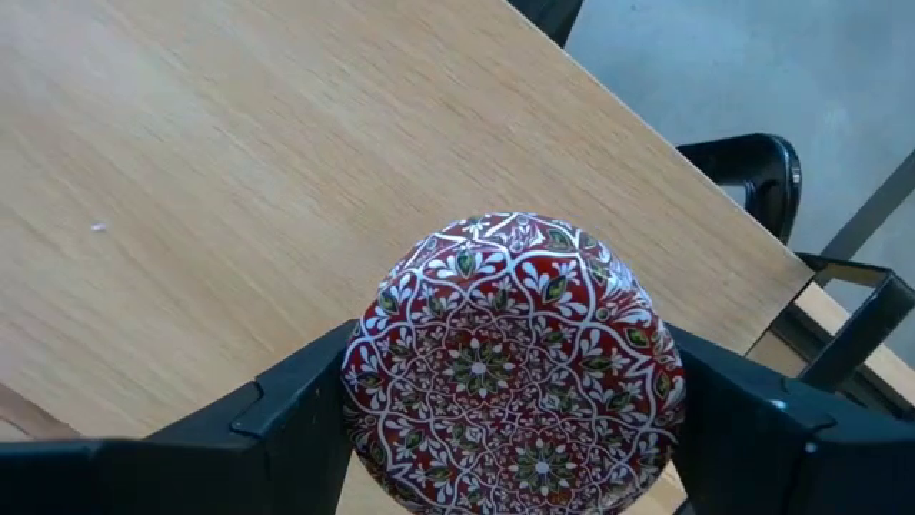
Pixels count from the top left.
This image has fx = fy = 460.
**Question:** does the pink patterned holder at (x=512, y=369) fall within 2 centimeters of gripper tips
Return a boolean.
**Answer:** false

